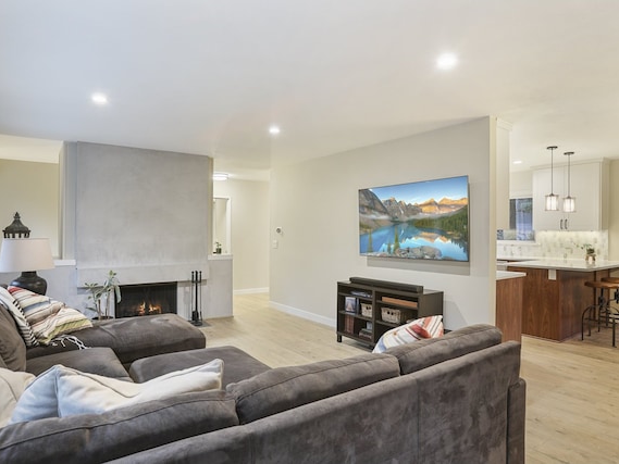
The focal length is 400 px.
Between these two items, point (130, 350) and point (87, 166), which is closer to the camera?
point (130, 350)

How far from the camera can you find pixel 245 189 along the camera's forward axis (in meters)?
8.56

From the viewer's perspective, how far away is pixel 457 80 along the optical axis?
9.71 feet

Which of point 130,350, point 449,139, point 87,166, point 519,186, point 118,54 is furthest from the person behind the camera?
point 519,186

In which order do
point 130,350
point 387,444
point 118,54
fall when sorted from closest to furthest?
1. point 387,444
2. point 118,54
3. point 130,350

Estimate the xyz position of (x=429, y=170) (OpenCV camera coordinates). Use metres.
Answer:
(1.32, -0.69, 4.46)

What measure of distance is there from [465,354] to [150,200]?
4773 mm

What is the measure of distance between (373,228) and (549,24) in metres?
3.11

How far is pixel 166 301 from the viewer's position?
5745 mm

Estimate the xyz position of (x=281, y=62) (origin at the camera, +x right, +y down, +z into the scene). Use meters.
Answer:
(-0.19, -1.12, 2.62)

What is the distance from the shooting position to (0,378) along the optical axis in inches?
53.5

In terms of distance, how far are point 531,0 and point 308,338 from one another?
408cm

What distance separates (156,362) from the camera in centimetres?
251

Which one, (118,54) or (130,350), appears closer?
(118,54)

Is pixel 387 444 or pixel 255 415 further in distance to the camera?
pixel 387 444

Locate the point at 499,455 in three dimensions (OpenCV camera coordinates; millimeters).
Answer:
(926, 1093, 1977)

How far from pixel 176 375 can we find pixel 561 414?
9.72 ft

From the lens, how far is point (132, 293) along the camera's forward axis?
5446 mm

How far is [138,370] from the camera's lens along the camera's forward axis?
2.46 m

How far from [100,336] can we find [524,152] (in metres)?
5.67

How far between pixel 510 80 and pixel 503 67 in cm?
29

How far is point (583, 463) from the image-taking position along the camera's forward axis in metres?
2.37

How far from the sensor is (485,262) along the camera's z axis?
3.93 m
